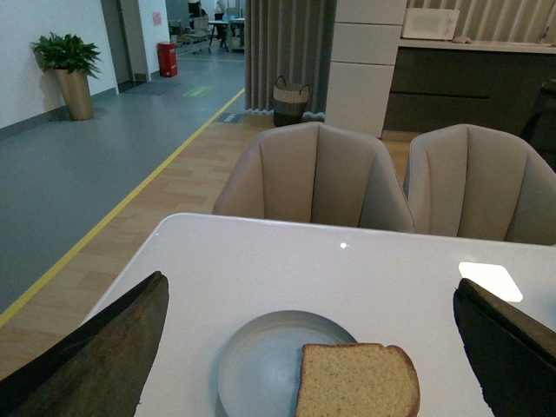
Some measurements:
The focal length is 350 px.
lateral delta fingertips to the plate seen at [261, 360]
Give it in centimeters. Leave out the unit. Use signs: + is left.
3.0
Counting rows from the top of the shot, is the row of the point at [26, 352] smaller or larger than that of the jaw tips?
larger
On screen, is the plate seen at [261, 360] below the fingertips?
yes
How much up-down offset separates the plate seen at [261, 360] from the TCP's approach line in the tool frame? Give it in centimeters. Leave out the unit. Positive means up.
-34.2
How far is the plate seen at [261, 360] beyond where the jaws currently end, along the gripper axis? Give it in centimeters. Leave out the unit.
23.3
